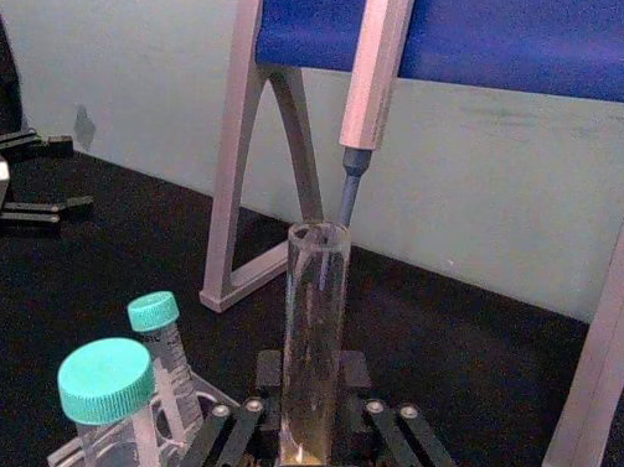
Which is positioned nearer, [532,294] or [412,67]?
[412,67]

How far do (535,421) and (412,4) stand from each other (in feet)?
0.888

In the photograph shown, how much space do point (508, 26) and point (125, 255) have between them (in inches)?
16.06

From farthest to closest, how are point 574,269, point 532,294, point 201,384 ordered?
point 532,294 > point 574,269 > point 201,384

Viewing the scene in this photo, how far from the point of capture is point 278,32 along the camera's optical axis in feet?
1.150

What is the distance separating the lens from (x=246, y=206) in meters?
0.618

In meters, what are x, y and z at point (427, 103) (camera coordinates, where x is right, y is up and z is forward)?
(0.101, 0.115, 0.429)

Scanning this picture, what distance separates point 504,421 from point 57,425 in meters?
0.285

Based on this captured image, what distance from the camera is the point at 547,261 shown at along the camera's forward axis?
16.60 inches

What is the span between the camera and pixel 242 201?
24.36 inches

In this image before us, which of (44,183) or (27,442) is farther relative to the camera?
(44,183)

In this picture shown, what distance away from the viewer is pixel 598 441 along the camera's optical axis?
0.265m

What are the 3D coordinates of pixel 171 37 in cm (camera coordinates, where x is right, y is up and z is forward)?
(-17.5, 24.5, 59.2)

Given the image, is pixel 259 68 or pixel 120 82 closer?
pixel 259 68

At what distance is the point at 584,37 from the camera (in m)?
0.243

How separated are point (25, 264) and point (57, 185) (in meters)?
0.234

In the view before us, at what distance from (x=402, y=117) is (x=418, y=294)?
16.2cm

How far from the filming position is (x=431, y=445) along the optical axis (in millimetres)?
126

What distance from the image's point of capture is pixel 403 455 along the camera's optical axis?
0.401 feet

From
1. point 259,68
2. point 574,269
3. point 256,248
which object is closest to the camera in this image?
point 259,68

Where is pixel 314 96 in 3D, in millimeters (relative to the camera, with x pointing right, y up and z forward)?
(2, 144, 504)

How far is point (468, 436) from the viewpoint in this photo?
311 mm
